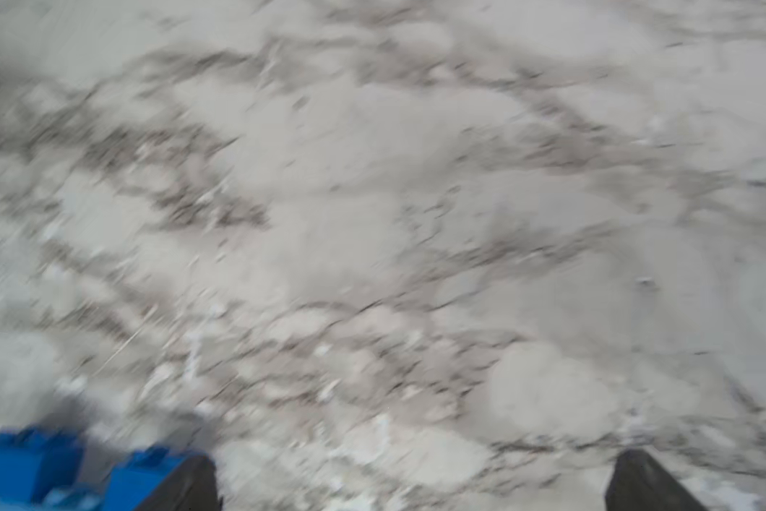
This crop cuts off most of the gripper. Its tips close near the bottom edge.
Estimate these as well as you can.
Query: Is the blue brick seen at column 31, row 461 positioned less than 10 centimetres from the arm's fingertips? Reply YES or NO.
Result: NO.
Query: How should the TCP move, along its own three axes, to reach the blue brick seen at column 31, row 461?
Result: Left: 16.6 centimetres; down: 10.2 centimetres; forward: 8.2 centimetres.
